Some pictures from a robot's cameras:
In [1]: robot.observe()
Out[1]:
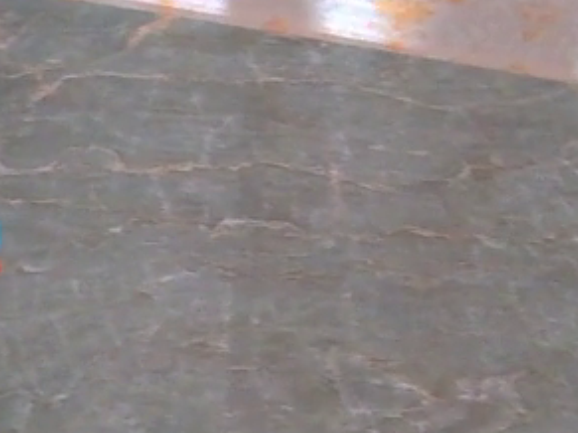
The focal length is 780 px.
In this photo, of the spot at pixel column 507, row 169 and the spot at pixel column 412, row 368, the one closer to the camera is the spot at pixel column 412, row 368.
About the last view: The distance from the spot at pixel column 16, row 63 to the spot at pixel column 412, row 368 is 28.0 cm.
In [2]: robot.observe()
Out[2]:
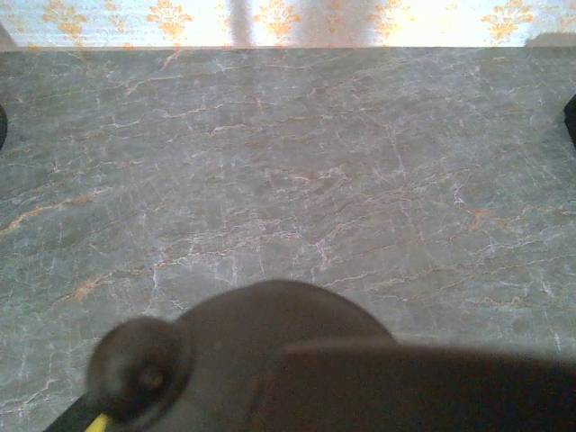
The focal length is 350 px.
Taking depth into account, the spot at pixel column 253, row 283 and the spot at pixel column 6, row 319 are 20.7 cm apart.
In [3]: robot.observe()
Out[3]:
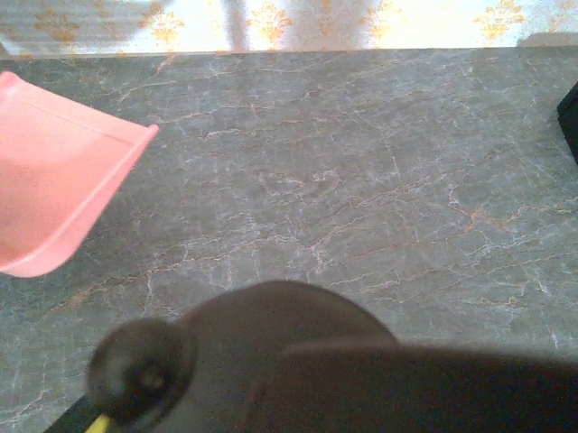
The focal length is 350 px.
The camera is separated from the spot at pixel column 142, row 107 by 42.5 cm.
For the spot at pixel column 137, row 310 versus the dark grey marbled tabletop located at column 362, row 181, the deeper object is the dark grey marbled tabletop located at column 362, row 181.
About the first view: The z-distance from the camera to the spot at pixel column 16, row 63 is 44.1 cm.
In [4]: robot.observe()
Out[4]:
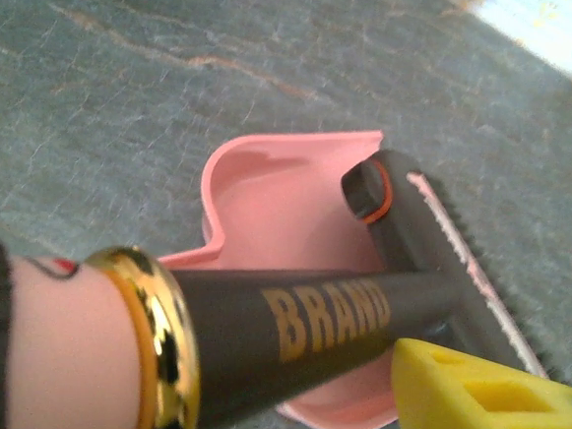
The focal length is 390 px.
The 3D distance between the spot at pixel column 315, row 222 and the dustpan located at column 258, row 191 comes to 3.5 cm.
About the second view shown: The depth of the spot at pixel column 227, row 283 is 30.0 cm.
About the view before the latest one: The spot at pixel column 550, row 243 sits 30.7 cm from the camera.
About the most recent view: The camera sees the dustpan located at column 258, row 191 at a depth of 20.9 cm.
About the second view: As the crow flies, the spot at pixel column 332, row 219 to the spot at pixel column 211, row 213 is 11.6 cm.
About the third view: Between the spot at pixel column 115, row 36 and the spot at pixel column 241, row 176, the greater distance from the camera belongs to the spot at pixel column 115, row 36.
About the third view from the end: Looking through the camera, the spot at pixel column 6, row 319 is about 29.0 cm away.
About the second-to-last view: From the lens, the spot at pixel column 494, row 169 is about 35.4 cm away.
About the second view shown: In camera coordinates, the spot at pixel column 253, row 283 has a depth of 29.9 cm.
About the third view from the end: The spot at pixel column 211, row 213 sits 33.7 cm from the camera.
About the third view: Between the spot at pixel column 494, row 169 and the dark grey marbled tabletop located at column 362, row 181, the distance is 13.5 cm.
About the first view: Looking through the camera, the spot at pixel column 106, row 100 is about 42.5 cm away.
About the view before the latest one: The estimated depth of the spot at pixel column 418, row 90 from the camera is 42.1 cm.
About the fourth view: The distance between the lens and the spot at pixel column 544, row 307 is 22.6 cm.
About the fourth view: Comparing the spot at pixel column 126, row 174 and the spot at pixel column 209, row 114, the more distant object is the spot at pixel column 209, row 114.
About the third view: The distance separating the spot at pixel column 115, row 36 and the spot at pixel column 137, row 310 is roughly 38.4 cm.
